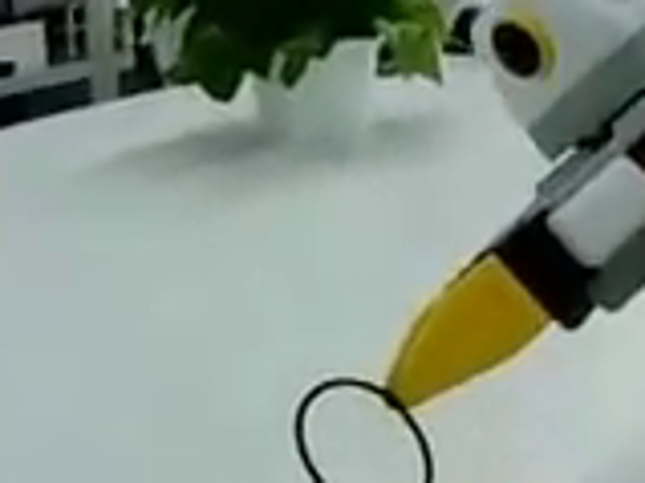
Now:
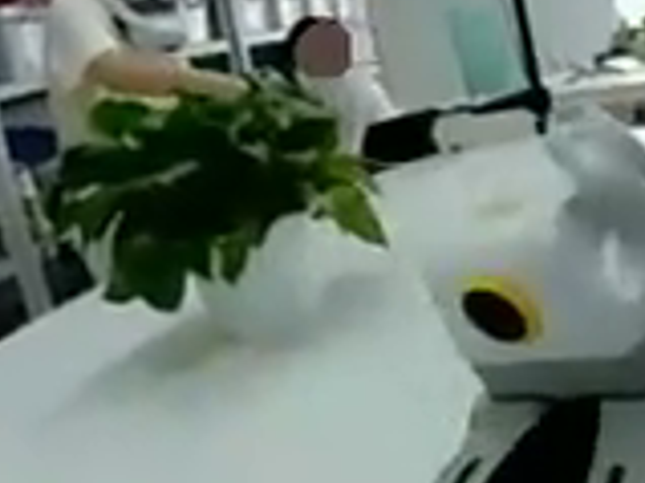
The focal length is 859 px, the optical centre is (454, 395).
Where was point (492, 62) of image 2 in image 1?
out of view
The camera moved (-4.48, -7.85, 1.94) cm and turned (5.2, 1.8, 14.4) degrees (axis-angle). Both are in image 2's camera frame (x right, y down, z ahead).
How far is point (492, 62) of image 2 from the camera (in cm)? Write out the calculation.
Same point in image 1: out of view, so can't triangulate
Depth by eye ≈ 217.5 cm
